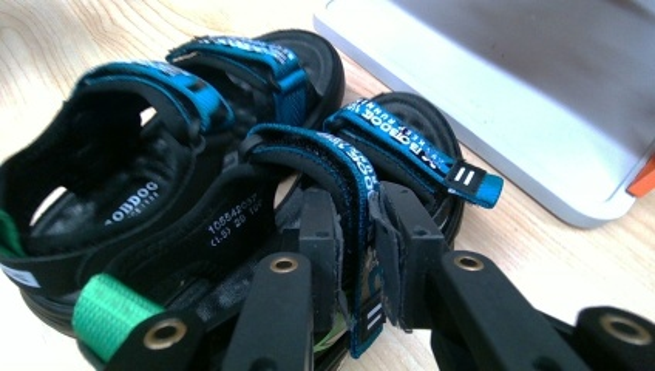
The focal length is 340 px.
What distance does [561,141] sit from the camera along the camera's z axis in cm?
19.9

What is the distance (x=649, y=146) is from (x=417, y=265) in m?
0.22

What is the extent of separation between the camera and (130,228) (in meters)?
0.10

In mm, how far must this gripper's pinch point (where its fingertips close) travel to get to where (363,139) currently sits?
36

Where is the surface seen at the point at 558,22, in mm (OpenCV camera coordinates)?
(174, -123, 251)

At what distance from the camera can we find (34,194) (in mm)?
131

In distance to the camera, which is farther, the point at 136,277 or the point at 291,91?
the point at 291,91

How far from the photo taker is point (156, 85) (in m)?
0.12

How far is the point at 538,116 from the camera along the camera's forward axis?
20.7 centimetres

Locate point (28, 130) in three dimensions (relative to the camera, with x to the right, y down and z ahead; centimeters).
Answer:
(-18.3, -3.3, 20.4)

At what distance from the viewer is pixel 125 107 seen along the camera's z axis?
137 millimetres

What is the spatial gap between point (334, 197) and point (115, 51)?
230mm

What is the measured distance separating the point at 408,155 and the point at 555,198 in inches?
4.28

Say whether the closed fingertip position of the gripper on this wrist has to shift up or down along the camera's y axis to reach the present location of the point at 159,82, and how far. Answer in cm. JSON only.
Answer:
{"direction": "up", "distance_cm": 4.4}

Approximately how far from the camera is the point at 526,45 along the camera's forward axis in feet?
0.78

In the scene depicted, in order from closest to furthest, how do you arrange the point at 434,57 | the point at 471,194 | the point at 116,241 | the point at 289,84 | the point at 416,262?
the point at 416,262 < the point at 116,241 < the point at 471,194 < the point at 289,84 < the point at 434,57

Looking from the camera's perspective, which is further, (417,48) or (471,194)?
(417,48)

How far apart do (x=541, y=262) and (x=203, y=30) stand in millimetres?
270

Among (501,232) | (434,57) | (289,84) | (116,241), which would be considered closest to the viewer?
(116,241)

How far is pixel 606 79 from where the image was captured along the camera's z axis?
0.23 m

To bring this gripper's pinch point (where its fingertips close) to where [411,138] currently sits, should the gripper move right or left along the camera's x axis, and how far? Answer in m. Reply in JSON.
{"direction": "right", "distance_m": 0.024}

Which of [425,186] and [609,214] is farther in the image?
[609,214]

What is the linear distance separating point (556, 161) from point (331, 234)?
0.580ft

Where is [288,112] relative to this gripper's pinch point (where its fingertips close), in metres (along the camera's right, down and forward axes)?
(-0.028, -0.043, 0.053)

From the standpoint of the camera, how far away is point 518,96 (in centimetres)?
21.5

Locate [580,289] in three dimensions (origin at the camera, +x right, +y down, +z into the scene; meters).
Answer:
(0.130, 0.054, 0.171)
